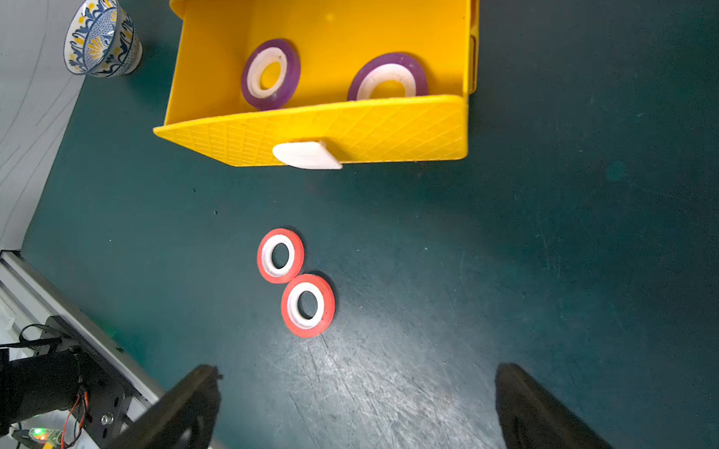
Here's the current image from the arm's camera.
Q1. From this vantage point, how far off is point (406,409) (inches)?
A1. Around 9.5 inches.

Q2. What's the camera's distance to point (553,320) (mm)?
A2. Around 220 millimeters.

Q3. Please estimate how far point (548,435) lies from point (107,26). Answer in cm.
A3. Around 65.6 centimeters.

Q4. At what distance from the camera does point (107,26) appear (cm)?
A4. Around 43.2 centimeters.

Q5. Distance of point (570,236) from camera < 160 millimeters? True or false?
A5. False.

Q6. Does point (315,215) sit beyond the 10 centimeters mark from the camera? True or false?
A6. True.

